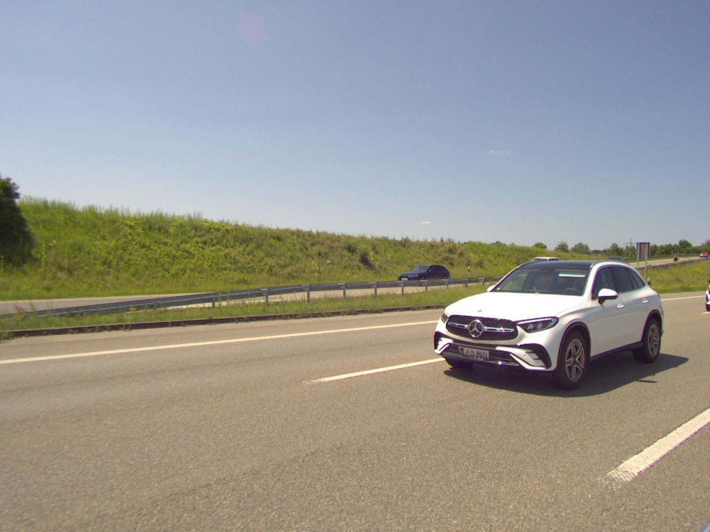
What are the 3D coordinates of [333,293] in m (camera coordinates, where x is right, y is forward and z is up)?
(-1.11, 24.43, -1.35)

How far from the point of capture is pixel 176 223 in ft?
105

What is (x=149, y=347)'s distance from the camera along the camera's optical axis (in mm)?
8878

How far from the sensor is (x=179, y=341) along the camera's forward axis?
9620 millimetres

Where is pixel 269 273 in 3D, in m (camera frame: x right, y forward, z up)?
(-5.63, 31.87, -0.49)

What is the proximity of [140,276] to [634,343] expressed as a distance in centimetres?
2425

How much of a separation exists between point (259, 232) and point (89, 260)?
13.0m

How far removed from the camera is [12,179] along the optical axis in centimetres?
2382

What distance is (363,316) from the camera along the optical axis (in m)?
15.1

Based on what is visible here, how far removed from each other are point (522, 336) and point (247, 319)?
28.2ft

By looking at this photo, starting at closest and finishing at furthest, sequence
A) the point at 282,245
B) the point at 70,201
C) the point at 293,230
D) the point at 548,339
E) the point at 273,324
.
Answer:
the point at 548,339 < the point at 273,324 < the point at 70,201 < the point at 282,245 < the point at 293,230

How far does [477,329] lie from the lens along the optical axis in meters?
6.83

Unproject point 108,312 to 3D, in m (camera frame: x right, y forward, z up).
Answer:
(-7.05, 13.76, -1.28)

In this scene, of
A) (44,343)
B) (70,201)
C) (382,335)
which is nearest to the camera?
(44,343)

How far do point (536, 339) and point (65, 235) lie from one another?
26339 millimetres

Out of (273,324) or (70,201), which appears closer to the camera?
(273,324)

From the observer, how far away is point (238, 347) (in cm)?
904

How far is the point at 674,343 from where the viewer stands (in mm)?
10120

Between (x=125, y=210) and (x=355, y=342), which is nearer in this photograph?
(x=355, y=342)

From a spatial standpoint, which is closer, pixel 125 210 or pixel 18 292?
pixel 18 292

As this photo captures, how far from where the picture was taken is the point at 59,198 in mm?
27773

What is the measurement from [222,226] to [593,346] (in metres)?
31.0

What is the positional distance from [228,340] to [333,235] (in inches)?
1278
